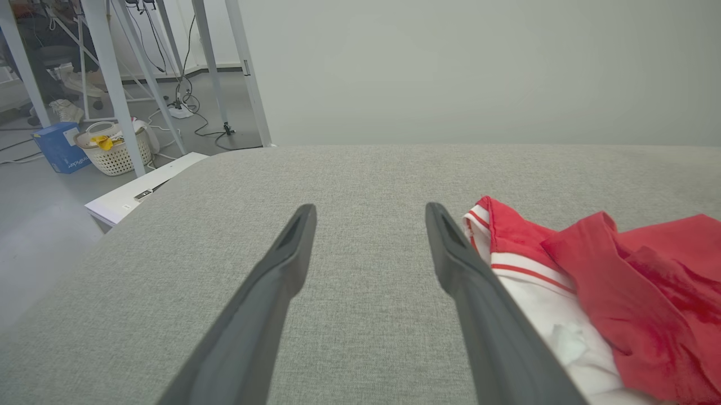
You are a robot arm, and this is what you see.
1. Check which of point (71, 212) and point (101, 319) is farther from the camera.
Point (71, 212)
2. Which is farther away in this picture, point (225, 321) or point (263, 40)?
Point (263, 40)
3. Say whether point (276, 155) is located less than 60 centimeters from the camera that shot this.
Yes
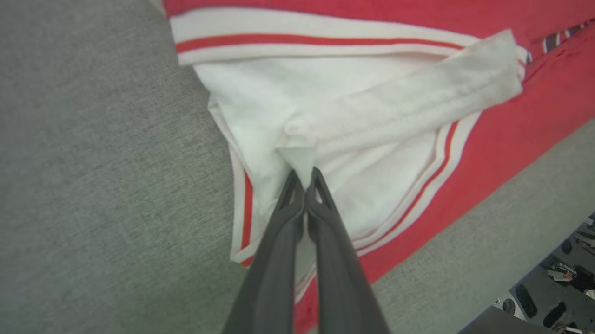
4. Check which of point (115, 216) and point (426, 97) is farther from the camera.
Point (426, 97)
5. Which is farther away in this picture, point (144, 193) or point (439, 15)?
Point (439, 15)
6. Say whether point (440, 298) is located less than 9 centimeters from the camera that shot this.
No
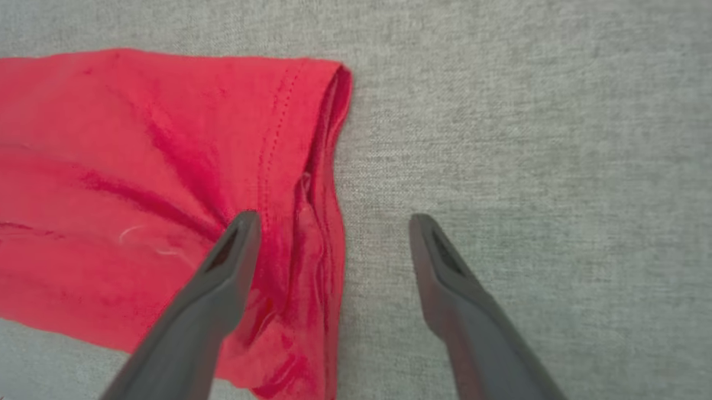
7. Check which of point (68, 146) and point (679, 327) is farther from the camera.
Point (68, 146)
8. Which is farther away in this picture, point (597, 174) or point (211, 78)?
Point (211, 78)
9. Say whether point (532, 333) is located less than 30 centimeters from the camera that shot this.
Yes
